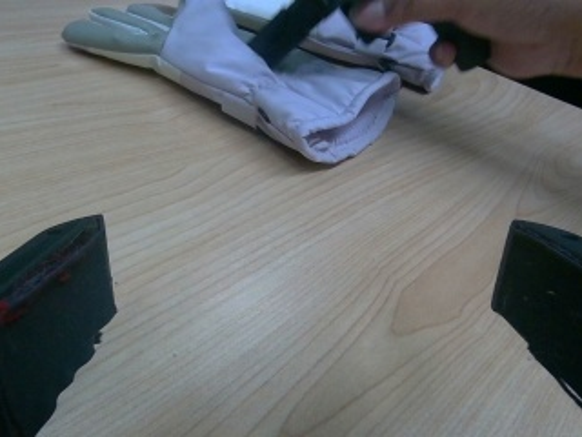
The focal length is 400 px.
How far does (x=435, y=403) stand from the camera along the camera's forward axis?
0.14 m

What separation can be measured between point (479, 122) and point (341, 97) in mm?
144

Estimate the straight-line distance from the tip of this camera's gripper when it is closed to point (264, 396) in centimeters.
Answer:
5.1

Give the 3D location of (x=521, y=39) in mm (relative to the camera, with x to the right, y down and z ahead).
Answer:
(131, -102, 232)

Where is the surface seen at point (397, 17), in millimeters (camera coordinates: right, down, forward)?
(64, -121, 242)

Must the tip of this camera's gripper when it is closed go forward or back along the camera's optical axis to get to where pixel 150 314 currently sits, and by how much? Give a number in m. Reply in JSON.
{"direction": "forward", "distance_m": 0.025}

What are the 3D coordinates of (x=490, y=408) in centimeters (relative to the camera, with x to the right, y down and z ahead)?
(6.8, 6.5, 13.8)

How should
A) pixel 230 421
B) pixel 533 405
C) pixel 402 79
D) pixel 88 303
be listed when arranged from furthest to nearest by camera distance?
pixel 402 79 > pixel 533 405 > pixel 230 421 > pixel 88 303

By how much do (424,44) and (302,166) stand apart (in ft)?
0.67

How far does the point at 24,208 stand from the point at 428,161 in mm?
230

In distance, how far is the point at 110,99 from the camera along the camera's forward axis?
0.816 ft

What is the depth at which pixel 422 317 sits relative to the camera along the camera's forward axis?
163 mm

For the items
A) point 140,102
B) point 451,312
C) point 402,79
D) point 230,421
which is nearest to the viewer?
point 230,421

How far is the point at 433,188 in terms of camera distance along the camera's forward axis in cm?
24.1

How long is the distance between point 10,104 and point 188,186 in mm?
129

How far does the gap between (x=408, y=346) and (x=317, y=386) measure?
4.1cm

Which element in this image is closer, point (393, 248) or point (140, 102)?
point (393, 248)

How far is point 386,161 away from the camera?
254 mm

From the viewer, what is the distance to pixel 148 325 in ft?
0.44

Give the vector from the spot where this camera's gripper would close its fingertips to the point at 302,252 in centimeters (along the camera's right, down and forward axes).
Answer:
(0.3, 0.8, 6.4)

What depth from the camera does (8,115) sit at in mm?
214

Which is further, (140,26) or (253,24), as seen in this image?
(253,24)

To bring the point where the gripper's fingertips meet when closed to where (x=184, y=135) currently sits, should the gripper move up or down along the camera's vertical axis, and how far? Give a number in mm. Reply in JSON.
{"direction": "up", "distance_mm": 57}

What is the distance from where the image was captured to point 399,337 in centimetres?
15.3

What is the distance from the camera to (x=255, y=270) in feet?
0.54

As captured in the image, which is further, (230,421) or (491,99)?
(491,99)

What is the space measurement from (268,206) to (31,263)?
14.1cm
